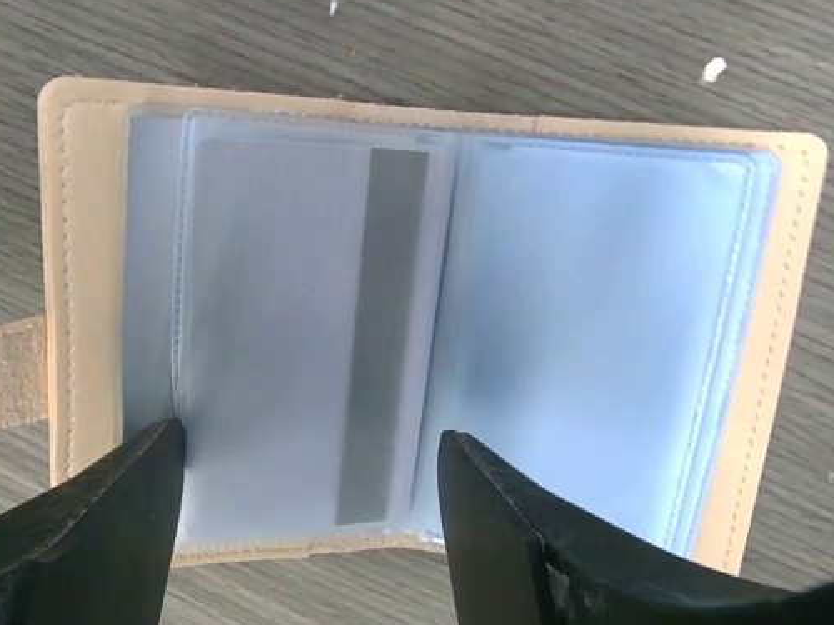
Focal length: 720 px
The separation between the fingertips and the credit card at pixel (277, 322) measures 0.027 m.
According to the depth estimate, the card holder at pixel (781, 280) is 0.149 m from the camera.
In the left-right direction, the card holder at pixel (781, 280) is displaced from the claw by 0.099 m to the right.
